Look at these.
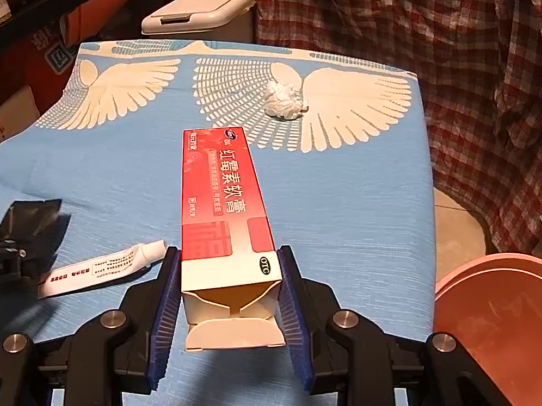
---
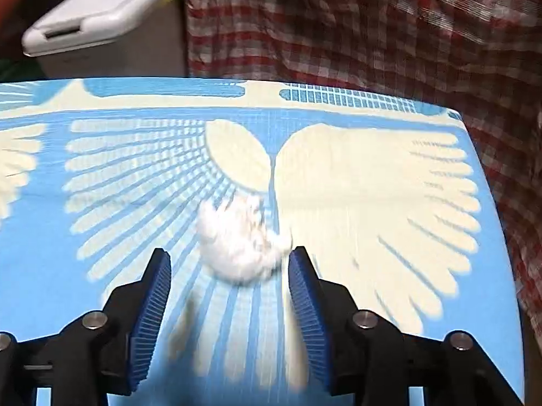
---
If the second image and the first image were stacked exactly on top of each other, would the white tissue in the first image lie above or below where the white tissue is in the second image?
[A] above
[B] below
[A] above
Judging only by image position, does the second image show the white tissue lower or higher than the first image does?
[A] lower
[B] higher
[A] lower
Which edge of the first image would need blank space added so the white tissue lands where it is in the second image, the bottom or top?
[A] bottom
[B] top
[B] top
